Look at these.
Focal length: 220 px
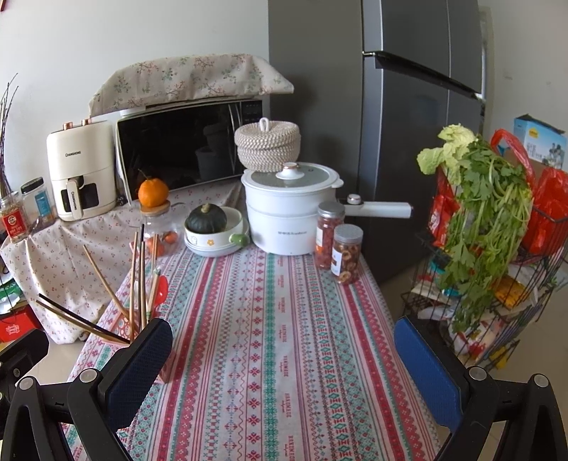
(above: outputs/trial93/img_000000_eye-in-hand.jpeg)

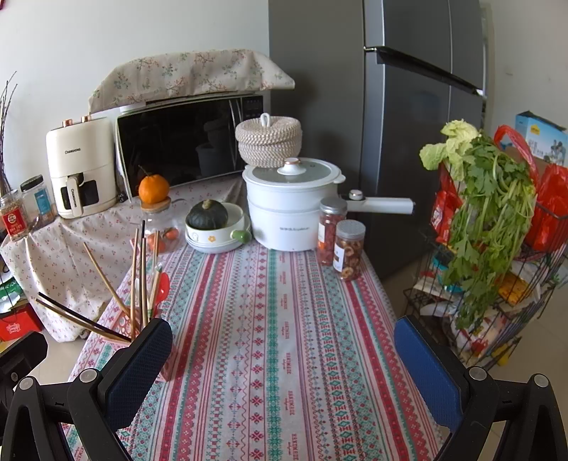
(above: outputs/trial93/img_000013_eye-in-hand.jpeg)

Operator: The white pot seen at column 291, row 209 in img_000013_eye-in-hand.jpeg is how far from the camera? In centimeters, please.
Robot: 57.0 centimetres
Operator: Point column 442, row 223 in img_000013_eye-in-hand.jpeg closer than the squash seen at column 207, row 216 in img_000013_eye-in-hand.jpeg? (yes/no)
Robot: yes
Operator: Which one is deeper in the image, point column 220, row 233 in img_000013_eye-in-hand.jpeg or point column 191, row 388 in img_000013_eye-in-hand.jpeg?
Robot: point column 220, row 233 in img_000013_eye-in-hand.jpeg
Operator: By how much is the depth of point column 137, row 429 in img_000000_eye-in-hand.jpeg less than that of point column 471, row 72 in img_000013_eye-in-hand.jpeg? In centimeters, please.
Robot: 51.8 centimetres
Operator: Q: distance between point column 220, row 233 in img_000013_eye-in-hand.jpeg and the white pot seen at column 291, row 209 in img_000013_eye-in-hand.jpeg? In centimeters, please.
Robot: 17.6 centimetres
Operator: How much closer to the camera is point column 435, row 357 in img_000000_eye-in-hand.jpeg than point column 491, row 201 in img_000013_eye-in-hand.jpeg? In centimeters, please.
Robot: 17.9 centimetres
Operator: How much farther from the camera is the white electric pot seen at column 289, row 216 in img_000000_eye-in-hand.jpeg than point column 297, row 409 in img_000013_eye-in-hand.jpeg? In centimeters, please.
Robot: 26.7 centimetres
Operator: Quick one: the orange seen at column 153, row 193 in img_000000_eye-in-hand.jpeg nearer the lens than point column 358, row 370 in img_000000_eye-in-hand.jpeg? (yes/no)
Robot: no
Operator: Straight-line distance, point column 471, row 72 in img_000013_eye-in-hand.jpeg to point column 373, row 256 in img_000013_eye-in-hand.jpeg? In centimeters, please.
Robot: 98.3 centimetres
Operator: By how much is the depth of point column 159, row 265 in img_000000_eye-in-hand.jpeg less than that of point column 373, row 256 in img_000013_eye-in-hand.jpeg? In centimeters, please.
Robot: 25.4 centimetres
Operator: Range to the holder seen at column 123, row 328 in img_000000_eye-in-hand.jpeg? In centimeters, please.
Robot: 34.4 centimetres
